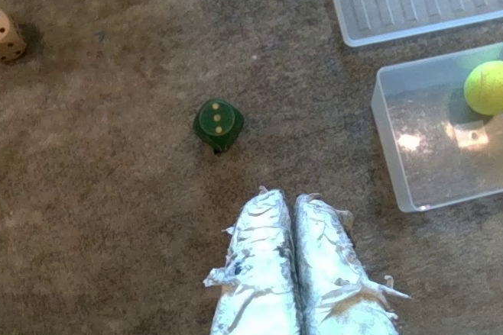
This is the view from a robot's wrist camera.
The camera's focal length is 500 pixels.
width of the green die? About 0.056 m.
From this vantage point, how far off is the green die? About 0.615 m.
